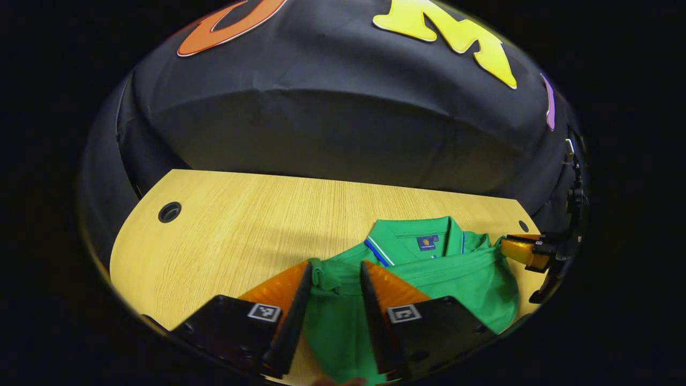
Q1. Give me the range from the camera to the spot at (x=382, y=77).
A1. About 17.9 cm

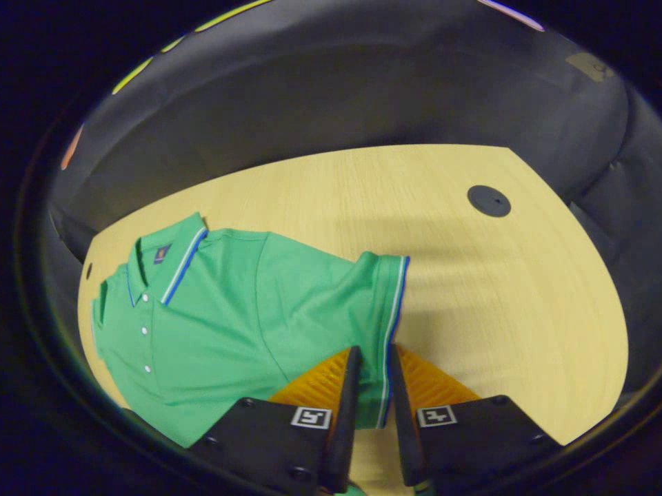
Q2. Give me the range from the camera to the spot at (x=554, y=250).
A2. About 14.2 cm

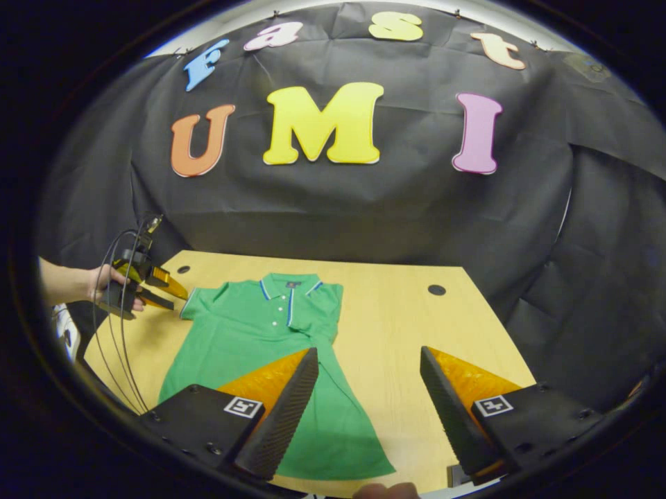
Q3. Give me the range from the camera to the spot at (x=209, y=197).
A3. About 68.8 cm

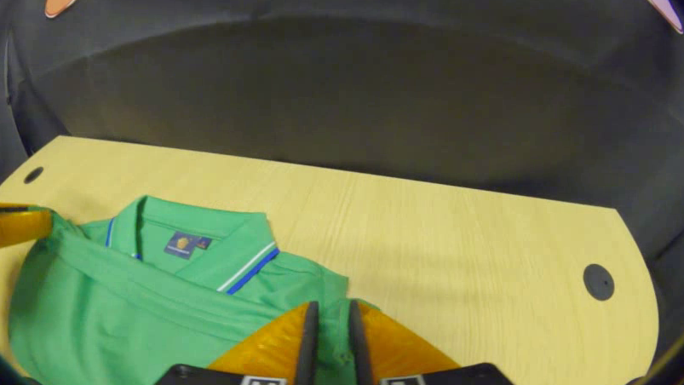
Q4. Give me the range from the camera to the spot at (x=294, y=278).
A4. About 18.9 cm

